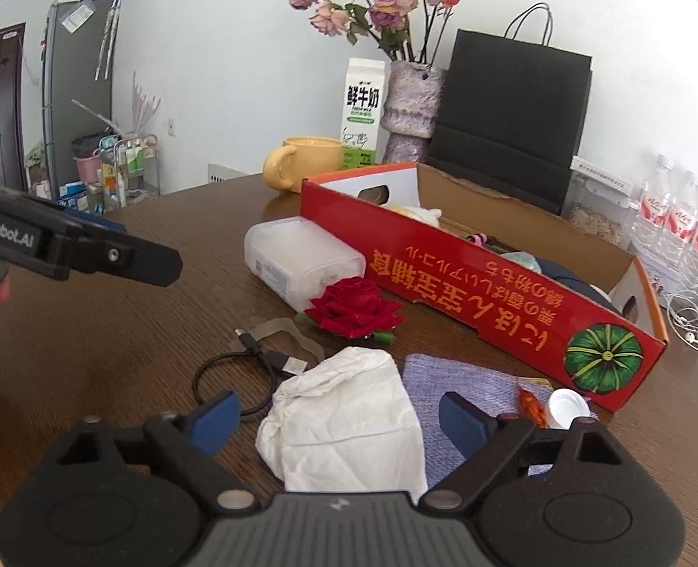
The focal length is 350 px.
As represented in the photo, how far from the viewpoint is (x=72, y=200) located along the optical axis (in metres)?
1.87

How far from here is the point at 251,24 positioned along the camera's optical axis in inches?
35.73

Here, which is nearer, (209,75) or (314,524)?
(314,524)

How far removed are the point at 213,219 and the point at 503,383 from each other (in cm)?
35.4

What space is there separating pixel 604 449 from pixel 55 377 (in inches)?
10.81

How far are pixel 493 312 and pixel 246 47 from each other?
1178 millimetres

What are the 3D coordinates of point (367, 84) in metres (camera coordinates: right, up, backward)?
(0.036, 0.375, -0.587)

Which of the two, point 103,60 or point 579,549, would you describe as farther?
point 103,60

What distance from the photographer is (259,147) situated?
3.510 ft

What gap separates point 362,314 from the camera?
0.22 metres

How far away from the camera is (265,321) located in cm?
24.5

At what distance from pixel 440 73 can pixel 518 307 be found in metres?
0.52

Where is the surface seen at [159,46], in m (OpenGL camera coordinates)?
(-0.942, 1.235, -1.306)

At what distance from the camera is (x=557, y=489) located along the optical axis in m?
0.05

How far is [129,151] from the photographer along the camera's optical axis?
4.444 ft

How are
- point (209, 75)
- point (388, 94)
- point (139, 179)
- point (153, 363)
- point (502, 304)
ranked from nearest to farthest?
point (153, 363)
point (502, 304)
point (388, 94)
point (209, 75)
point (139, 179)

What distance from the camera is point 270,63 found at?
922 mm

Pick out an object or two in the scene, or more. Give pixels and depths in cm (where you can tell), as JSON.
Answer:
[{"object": "tissue", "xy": [345, 426]}, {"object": "orange wrapper", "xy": [531, 407], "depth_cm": 17.2}, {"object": "clear box", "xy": [303, 262]}, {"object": "purple cloth", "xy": [459, 383]}, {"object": "white cap", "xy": [566, 407], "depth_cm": 17.2}, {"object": "rose", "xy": [355, 309], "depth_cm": 22.3}]
